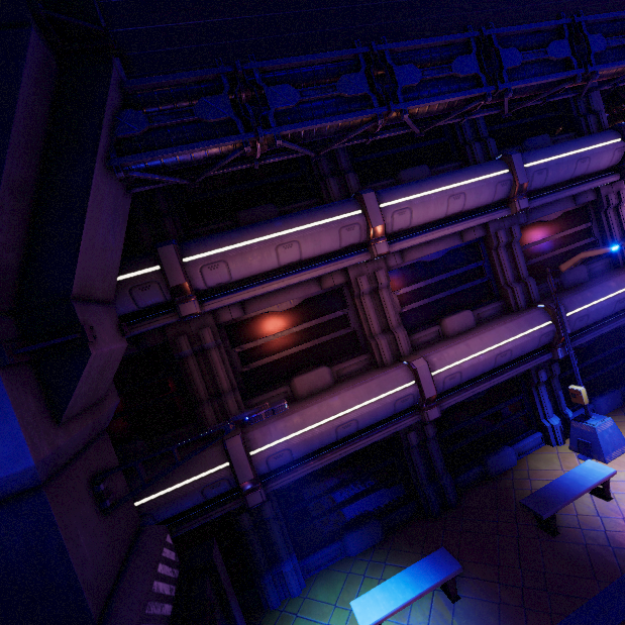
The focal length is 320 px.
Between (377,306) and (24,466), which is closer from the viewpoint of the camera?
(24,466)

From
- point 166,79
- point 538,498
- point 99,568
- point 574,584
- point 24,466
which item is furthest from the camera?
point 538,498

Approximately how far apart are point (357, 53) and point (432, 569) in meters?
10.5

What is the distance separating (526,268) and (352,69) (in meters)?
8.56

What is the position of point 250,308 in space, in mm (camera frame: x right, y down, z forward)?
(-1668, -112, 8680)

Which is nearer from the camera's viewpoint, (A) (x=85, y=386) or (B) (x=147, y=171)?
(A) (x=85, y=386)

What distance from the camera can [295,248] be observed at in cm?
792

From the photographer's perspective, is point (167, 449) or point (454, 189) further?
point (454, 189)

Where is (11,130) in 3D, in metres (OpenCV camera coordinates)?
(-3.38, -2.04, 3.58)

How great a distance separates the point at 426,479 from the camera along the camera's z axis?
9.61 metres

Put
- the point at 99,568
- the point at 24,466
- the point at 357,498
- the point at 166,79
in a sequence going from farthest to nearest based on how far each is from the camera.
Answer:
the point at 357,498 → the point at 166,79 → the point at 99,568 → the point at 24,466

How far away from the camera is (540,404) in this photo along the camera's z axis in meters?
10.8

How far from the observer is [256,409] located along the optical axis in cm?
565

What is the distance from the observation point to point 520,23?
9137 mm

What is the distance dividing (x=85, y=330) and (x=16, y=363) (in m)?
0.77

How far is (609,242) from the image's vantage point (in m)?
11.8

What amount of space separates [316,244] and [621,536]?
9590mm

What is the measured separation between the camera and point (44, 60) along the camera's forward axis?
394 centimetres

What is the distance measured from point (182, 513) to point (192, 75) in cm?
883

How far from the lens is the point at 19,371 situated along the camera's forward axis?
12.6 feet

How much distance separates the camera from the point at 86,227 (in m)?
4.38

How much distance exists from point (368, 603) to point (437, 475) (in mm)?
4031

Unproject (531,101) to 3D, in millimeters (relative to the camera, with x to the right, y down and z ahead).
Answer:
(5063, -4888, 7502)
